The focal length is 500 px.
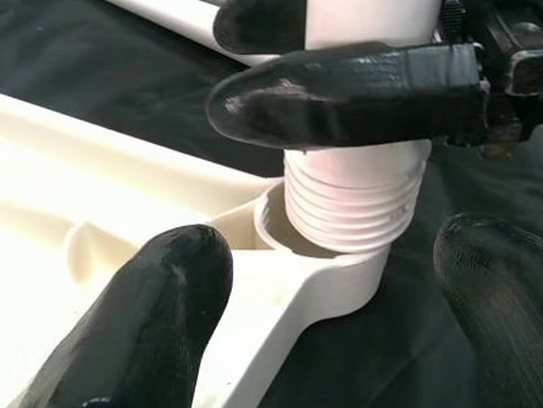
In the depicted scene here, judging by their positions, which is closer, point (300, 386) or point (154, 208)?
point (300, 386)

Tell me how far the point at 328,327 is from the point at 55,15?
41.0 centimetres

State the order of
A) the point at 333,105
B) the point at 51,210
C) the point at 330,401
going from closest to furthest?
1. the point at 333,105
2. the point at 330,401
3. the point at 51,210

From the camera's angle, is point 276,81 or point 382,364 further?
point 382,364

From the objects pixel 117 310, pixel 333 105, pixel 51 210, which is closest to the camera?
pixel 117 310

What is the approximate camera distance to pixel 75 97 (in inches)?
13.69

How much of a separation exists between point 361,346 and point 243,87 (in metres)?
0.119

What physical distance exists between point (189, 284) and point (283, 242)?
4.84 inches

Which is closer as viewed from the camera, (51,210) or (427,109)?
(427,109)

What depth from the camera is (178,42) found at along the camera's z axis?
416 millimetres

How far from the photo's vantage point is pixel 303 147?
0.134 m

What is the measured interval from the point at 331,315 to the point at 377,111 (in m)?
0.107

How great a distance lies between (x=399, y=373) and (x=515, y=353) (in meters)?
0.128

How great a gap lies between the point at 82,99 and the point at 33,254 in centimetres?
15.9

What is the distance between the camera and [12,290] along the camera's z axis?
0.673 feet

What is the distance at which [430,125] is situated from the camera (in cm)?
12.4

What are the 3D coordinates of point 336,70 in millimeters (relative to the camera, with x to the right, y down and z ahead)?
(16, -33, 121)

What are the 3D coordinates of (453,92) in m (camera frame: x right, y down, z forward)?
(0.044, -0.027, 0.119)

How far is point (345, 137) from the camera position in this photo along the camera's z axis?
0.125 m

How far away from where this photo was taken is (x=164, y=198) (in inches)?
9.40

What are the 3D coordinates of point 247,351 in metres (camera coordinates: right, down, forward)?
(-0.008, 0.050, 0.169)

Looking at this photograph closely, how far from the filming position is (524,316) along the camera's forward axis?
68 millimetres

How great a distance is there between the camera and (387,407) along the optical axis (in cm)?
17.8
